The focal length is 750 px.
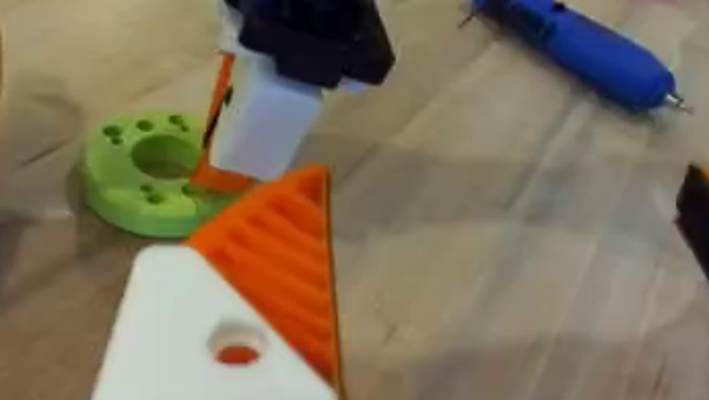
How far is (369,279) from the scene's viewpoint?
1.290ft

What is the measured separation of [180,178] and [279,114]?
110mm

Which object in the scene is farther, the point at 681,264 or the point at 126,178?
the point at 681,264

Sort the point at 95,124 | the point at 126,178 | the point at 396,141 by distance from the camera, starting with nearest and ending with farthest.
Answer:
the point at 126,178 → the point at 95,124 → the point at 396,141

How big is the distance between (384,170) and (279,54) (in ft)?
0.616

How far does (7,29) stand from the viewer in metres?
0.485

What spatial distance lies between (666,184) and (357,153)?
0.756ft

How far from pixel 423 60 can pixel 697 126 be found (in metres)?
0.234

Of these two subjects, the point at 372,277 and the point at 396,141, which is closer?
the point at 372,277

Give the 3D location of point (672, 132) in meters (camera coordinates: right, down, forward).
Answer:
(0.254, -0.054, 0.606)

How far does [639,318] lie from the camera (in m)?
0.425

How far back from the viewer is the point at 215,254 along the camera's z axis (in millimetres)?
129

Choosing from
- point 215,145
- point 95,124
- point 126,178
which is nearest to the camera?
point 215,145

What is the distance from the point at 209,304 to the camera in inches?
4.52

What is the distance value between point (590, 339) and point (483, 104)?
22.1 cm

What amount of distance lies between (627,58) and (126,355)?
1.861 ft

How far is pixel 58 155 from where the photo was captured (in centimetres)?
40.5

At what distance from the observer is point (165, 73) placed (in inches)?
19.41

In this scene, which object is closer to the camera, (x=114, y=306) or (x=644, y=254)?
(x=114, y=306)

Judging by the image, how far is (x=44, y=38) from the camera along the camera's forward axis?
490 millimetres

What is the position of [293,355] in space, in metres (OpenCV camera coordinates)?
(-0.009, 0.022, 0.109)

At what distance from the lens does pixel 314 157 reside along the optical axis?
46.1cm

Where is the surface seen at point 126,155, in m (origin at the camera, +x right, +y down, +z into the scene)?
(-0.119, -0.023, 0.388)
